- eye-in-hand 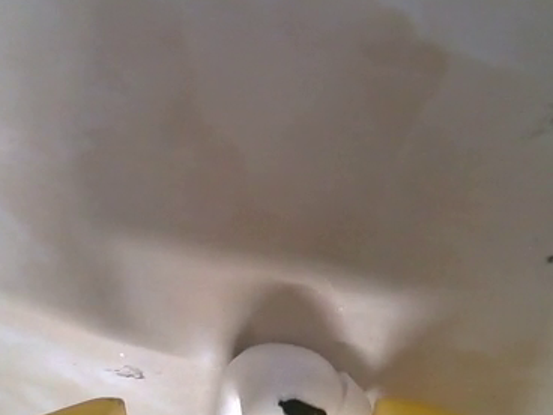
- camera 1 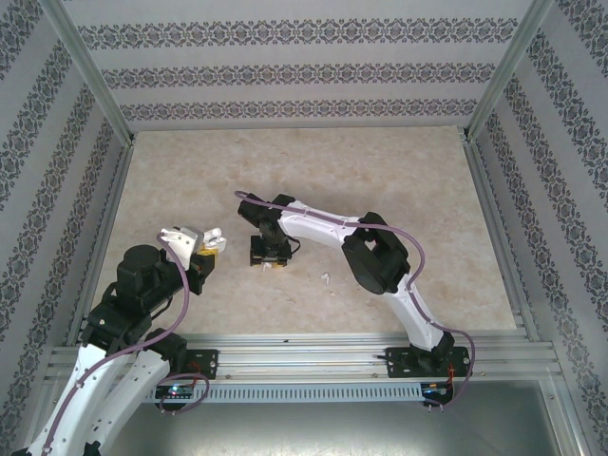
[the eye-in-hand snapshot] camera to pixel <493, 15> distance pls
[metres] That's 0.065 m.
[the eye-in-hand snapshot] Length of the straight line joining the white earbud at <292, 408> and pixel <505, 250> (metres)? Around 0.038 m, point to point.
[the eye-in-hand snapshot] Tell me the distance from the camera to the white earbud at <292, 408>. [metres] It's 0.089 m away.
